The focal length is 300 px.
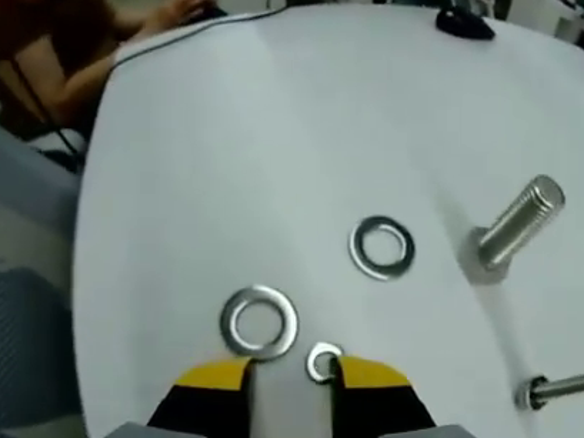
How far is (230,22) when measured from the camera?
0.32m

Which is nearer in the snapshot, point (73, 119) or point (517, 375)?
point (517, 375)

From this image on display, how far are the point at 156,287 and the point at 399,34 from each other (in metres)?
0.36

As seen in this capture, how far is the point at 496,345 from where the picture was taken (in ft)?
0.40

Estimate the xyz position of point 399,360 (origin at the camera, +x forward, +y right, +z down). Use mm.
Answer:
(123, 50, 65)

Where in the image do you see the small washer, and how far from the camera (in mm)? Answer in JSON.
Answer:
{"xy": [323, 364], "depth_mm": 124}

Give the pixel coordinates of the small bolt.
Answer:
(570, 383)

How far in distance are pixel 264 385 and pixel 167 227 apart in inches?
3.96

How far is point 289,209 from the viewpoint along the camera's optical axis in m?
0.17

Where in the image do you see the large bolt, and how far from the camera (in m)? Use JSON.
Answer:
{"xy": [513, 224], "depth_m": 0.110}

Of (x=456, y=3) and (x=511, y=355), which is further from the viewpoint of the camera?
(x=456, y=3)

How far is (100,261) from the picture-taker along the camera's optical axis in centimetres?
15.1

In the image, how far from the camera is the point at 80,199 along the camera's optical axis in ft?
0.58

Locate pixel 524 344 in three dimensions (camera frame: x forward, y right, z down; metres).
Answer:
(0.120, 0.129, 0.068)

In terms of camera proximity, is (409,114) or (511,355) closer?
(511,355)

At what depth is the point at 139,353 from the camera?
0.12 meters

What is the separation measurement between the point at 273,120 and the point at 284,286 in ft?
0.40

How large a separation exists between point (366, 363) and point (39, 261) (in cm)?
19.6

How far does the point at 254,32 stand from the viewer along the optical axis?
0.30m

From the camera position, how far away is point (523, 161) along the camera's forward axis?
19.0 centimetres
